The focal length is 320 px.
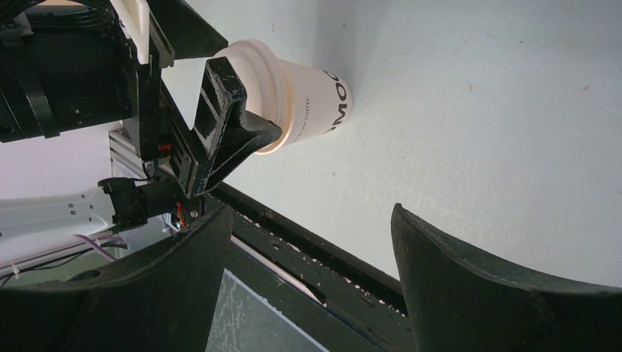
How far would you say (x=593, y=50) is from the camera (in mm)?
217

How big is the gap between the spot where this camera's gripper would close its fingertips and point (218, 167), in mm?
83

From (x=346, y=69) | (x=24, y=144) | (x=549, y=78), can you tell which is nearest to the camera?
(x=549, y=78)

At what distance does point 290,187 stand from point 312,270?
11.4cm

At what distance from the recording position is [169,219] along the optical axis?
2.146 feet

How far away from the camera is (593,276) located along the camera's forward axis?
0.24 meters

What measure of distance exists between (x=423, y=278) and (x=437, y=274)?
0.042 ft

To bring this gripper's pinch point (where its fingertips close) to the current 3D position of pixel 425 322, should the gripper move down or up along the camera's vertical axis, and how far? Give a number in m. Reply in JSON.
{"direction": "down", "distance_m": 0.031}

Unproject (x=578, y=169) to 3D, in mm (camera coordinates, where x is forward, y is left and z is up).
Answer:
(233, -197, 5)

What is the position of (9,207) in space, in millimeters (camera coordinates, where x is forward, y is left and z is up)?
(375, 364, -37)

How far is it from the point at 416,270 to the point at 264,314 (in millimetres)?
450

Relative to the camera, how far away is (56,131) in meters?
0.15

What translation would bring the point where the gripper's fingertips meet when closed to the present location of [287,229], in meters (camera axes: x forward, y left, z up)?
(0.300, 0.035, -0.059)

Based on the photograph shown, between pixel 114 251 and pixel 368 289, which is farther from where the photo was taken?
pixel 114 251

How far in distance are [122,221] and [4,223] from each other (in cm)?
14.7

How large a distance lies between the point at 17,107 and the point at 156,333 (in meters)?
0.12

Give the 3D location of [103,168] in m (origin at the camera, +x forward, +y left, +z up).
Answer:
(0.797, 0.534, 0.020)

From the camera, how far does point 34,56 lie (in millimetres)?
130

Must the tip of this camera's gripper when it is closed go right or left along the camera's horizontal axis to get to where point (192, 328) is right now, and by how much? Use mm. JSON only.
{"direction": "left", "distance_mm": 37}

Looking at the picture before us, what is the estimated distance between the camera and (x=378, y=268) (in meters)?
0.36

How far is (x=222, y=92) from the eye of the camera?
0.13 metres

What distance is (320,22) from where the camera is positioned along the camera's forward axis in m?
0.35

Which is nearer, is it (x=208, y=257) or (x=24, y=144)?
(x=208, y=257)

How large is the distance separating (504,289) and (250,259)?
47.5 cm

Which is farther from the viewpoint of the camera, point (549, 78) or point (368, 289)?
point (368, 289)

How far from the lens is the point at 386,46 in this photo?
1.005 feet

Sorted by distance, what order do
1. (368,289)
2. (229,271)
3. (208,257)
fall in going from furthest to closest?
1. (229,271)
2. (368,289)
3. (208,257)
